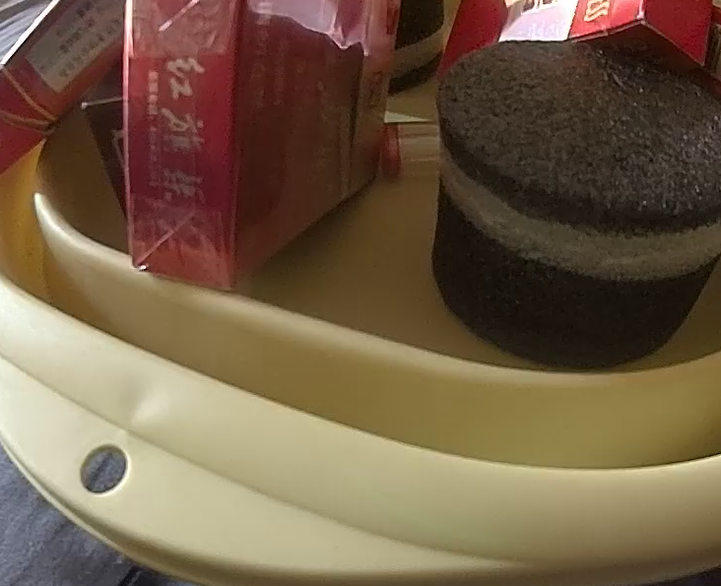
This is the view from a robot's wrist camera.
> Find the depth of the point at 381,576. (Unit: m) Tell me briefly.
0.058 meters or so.
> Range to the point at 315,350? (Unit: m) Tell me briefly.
Roughly 0.078 meters.
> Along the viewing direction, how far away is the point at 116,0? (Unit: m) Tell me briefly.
Estimated at 0.101 meters.
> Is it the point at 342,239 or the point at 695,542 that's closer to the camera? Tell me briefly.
The point at 695,542, it seems.
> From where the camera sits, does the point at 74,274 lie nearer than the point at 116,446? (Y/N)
N
